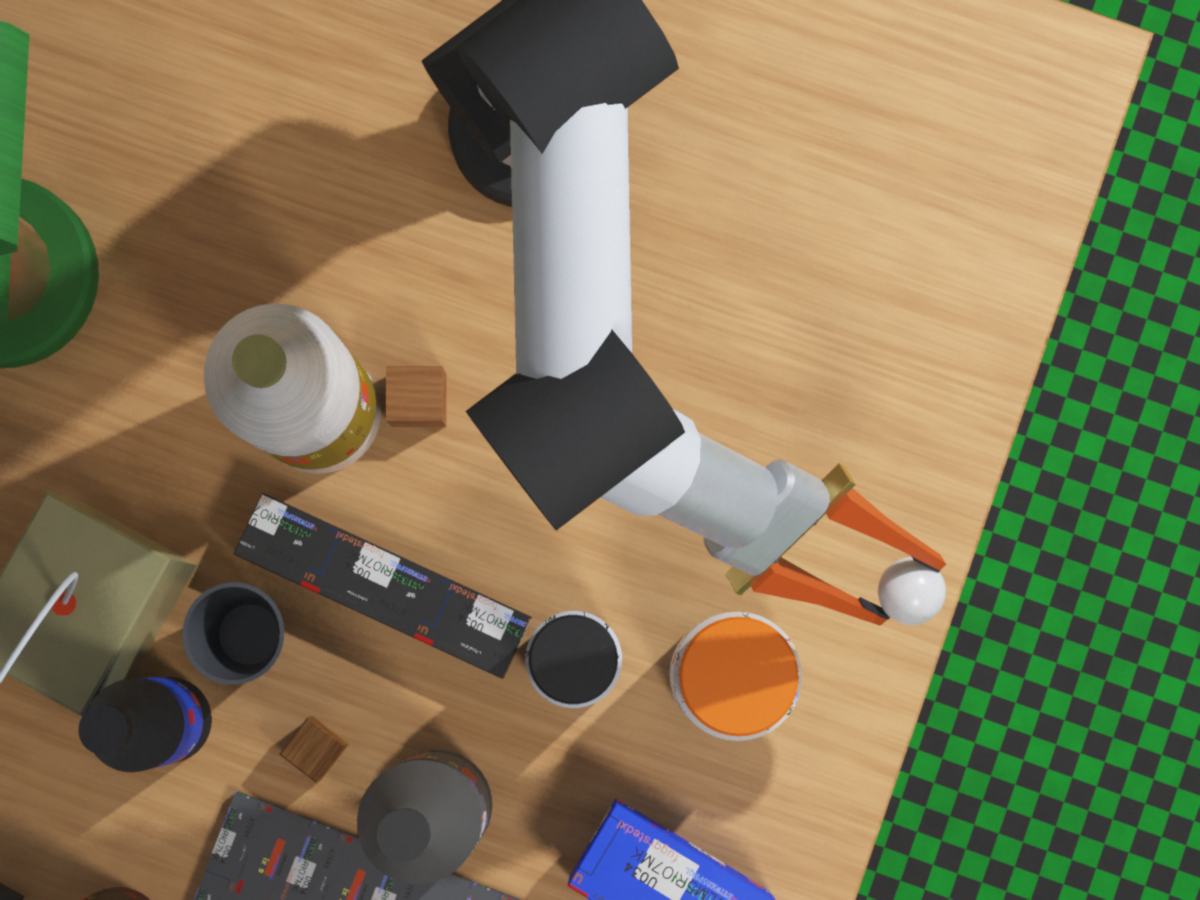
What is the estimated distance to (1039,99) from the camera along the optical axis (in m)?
1.79

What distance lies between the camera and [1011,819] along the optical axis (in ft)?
8.16

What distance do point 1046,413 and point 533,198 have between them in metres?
1.27

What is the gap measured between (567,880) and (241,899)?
0.23 m

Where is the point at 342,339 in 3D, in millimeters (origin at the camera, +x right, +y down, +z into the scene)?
(-182, -78, 1781)

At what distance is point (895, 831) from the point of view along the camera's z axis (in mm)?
2488

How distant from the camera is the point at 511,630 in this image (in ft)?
5.67

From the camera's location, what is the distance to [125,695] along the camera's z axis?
5.233 feet

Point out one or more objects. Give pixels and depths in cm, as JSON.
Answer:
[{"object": "block", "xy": [313, 749], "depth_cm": 172.6}]

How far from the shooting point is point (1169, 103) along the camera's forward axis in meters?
2.55

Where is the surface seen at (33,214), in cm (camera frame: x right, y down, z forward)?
(-39.4, -16.4, 175.3)

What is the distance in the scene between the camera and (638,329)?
178.1 cm

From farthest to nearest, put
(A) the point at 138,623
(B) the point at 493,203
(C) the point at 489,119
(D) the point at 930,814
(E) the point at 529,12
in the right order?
(D) the point at 930,814 > (B) the point at 493,203 > (A) the point at 138,623 > (C) the point at 489,119 > (E) the point at 529,12

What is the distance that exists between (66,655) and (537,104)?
55.5cm

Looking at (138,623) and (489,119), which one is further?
(138,623)

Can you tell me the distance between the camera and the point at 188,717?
1.66 meters

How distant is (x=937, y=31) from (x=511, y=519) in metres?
0.46

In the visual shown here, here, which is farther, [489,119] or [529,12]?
[489,119]
